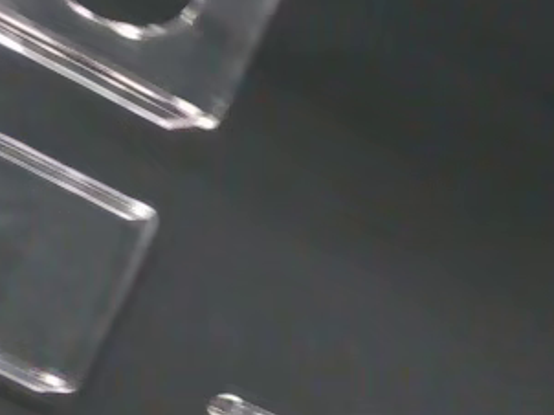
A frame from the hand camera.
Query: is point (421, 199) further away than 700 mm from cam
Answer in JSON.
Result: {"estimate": false}
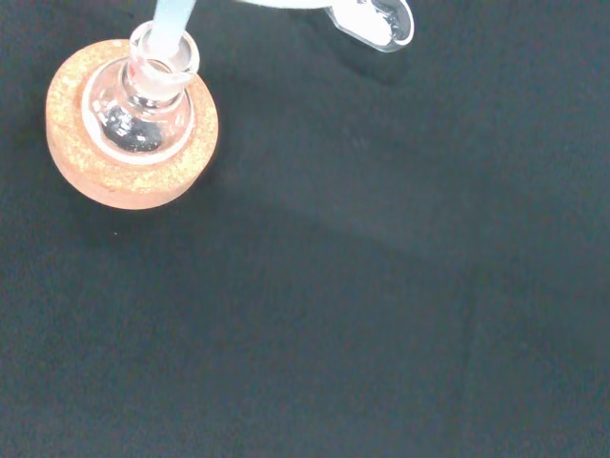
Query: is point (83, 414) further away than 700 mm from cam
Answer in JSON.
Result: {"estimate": false}
